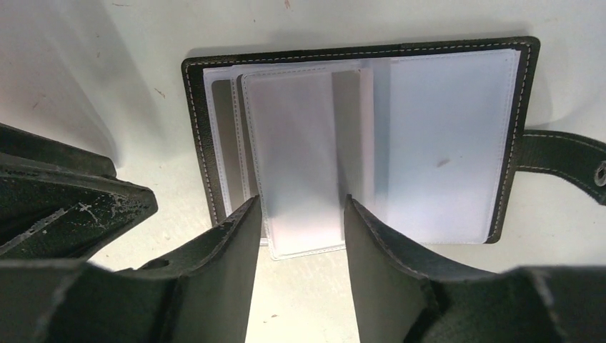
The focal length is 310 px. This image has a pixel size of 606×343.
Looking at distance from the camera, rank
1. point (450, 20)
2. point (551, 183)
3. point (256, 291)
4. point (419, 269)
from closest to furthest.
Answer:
point (419, 269)
point (450, 20)
point (551, 183)
point (256, 291)

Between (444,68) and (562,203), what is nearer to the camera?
(444,68)

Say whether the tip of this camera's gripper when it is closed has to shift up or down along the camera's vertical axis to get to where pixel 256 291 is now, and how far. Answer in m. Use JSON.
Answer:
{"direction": "down", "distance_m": 0.061}

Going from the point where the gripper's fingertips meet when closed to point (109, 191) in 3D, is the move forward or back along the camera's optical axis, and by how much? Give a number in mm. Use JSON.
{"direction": "back", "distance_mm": 27}

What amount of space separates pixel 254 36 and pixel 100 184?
92 mm

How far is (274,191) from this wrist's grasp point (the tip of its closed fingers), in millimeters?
16

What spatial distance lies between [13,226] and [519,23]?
20.9 cm

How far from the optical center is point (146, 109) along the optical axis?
0.16m

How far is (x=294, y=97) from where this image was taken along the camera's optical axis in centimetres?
14.0

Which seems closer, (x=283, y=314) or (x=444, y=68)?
(x=444, y=68)

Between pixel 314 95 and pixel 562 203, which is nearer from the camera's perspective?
pixel 314 95

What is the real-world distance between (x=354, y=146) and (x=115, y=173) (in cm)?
12.8

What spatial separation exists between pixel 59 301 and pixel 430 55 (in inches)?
5.92

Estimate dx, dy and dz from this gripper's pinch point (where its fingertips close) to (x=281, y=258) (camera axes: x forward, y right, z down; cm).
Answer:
(2.6, -1.2, 3.3)

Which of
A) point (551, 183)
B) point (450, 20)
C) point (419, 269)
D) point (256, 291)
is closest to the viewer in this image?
point (419, 269)

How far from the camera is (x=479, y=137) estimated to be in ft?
0.49

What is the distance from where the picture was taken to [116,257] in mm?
197

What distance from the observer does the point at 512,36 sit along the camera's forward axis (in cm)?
13.6

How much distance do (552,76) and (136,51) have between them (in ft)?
0.65

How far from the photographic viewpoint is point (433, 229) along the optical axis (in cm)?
16.7

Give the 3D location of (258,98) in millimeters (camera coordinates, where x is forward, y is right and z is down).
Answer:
(139, -21, -33)

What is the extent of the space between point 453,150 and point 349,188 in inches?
2.15

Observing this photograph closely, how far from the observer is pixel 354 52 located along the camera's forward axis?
14.1cm

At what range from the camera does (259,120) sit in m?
0.14

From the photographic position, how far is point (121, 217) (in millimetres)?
130

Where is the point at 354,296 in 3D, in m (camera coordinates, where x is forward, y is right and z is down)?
(0.123, 0.020, 0.050)

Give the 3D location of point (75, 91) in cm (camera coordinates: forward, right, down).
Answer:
(15.9, -12.0, -4.2)
